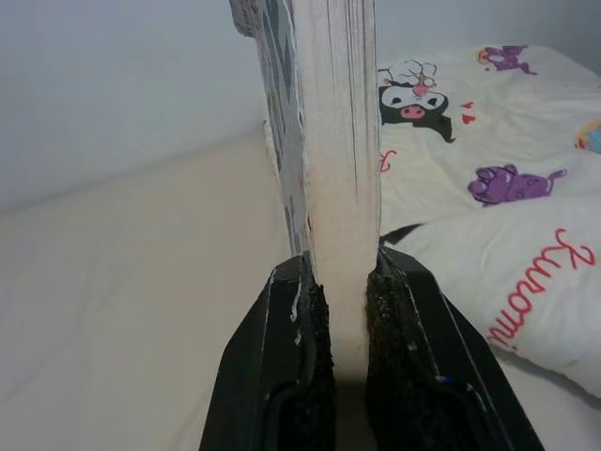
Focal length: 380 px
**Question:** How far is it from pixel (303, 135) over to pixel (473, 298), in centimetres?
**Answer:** 36.4 centimetres.

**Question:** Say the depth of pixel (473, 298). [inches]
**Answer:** 15.1 inches.

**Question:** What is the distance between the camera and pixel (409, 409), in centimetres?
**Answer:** 6.2 centimetres.

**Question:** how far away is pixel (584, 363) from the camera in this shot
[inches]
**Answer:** 13.2 inches.

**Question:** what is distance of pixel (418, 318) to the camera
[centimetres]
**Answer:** 6.6 centimetres.

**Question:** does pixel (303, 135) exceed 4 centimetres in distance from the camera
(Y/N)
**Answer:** Y.

